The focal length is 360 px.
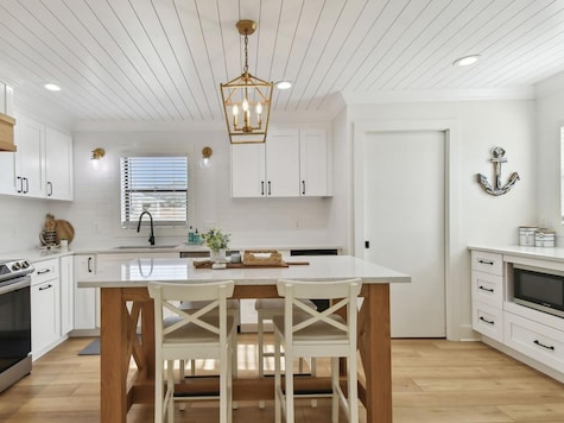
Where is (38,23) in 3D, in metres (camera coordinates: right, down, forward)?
(-1.56, -1.21, 2.21)

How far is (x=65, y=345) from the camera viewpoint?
12.1 ft

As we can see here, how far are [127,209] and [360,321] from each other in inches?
136

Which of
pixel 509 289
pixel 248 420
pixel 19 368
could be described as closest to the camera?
pixel 248 420

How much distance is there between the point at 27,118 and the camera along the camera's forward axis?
3.48 metres

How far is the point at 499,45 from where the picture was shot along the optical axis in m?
2.95

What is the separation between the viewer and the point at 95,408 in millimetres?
2458

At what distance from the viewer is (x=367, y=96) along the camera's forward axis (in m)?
3.91

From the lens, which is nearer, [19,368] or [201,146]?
[19,368]

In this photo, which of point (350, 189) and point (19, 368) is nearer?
point (19, 368)

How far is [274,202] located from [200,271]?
268 cm

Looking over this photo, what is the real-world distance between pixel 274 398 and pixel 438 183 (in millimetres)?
2819

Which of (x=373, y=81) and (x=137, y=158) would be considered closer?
(x=373, y=81)

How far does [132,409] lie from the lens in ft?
8.16

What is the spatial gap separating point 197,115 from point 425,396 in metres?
3.76

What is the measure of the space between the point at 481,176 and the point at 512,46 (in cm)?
135

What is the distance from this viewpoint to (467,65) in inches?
131

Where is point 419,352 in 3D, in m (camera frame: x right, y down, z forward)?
(1.32, 1.37, 3.64)

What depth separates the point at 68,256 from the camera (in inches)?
148

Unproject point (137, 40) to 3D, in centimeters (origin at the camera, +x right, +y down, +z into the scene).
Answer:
(-103, -120, 250)

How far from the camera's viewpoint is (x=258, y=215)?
485 centimetres

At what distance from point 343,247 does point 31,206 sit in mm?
3660

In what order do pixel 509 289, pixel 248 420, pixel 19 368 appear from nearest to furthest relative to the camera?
1. pixel 248 420
2. pixel 19 368
3. pixel 509 289
